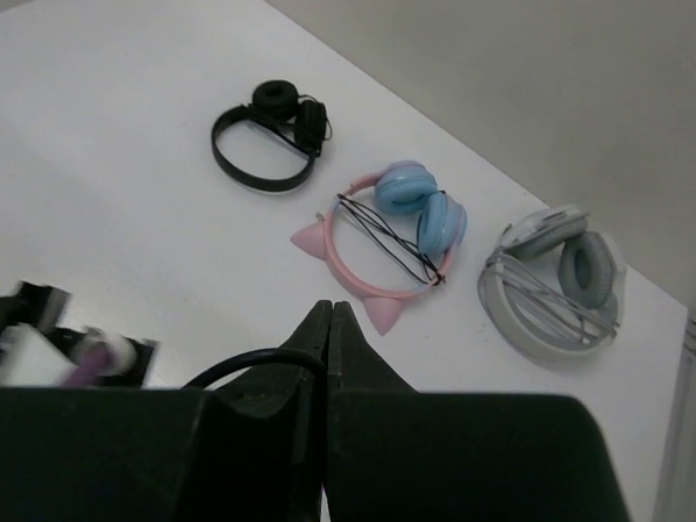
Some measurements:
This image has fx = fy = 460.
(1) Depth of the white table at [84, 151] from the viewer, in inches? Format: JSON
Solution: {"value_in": 22.4}
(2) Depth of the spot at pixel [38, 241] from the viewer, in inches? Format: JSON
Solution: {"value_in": 19.8}
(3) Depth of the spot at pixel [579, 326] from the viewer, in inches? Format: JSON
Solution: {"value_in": 25.7}
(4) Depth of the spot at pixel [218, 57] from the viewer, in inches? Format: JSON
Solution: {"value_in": 28.0}
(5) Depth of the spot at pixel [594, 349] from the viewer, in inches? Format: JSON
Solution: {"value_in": 23.3}
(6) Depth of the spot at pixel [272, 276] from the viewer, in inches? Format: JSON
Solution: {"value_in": 22.2}
